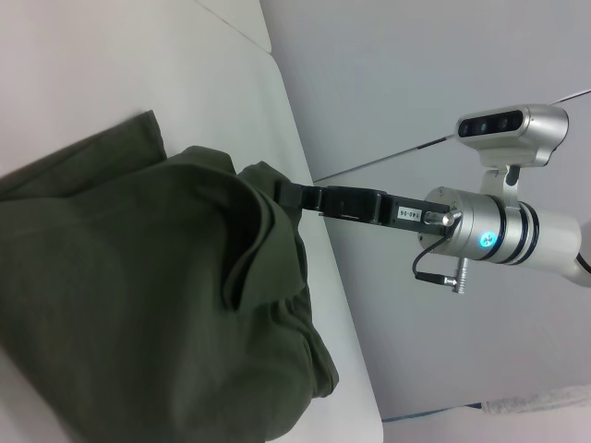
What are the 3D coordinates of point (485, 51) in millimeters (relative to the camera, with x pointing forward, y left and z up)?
(768, -266, 235)

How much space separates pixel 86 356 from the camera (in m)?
0.284

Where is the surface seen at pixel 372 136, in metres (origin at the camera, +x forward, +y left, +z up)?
(0.829, -0.123, 0.131)

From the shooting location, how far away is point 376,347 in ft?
2.787

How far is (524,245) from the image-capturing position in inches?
19.18

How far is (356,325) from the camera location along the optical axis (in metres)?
0.857

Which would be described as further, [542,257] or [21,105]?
[542,257]

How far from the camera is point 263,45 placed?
2.654 feet

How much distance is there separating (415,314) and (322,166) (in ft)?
0.852

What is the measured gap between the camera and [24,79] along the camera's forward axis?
12.83 inches

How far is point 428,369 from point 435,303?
100 millimetres

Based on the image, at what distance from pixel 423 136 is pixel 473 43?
138 millimetres

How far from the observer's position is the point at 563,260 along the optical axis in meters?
0.505

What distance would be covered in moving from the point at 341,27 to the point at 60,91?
22.37 inches

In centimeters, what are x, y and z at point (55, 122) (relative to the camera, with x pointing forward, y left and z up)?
(34.0, 14.0, 6.2)

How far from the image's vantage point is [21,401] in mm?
261

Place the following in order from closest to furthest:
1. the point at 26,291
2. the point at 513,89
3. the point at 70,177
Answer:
1. the point at 26,291
2. the point at 70,177
3. the point at 513,89

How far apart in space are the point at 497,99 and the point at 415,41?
0.461 feet

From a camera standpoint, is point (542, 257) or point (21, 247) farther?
point (542, 257)

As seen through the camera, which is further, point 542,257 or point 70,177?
point 542,257

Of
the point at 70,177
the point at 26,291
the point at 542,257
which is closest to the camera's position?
the point at 26,291

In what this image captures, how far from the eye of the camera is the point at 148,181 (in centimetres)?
36.0

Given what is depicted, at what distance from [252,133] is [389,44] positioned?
285mm
